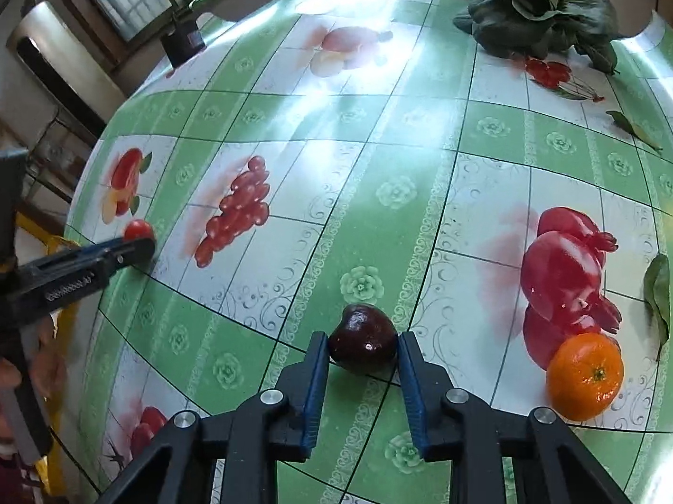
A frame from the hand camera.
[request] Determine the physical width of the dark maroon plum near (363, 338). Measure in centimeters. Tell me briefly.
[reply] The true width of the dark maroon plum near (363, 338) is 2.7cm.
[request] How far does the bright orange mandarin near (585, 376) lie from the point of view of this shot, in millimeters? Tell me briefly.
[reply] In camera coordinates, the bright orange mandarin near (585, 376) has a depth of 78mm.
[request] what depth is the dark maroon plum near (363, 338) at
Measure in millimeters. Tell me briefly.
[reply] From where the picture was taken, the dark maroon plum near (363, 338) is about 112mm away.
